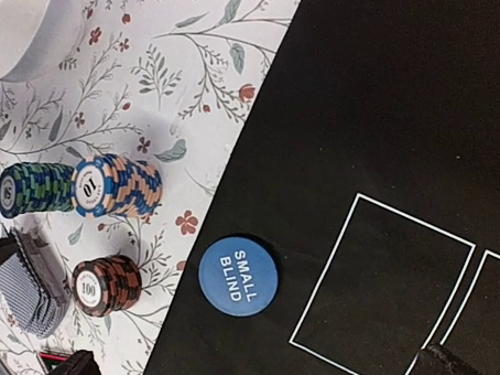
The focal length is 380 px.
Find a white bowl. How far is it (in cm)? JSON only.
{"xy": [36, 28], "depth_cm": 24.4}
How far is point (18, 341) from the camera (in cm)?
33.1
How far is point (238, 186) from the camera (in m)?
0.222
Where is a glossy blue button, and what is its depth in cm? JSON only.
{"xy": [237, 270], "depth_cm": 21.5}
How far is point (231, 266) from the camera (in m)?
0.216
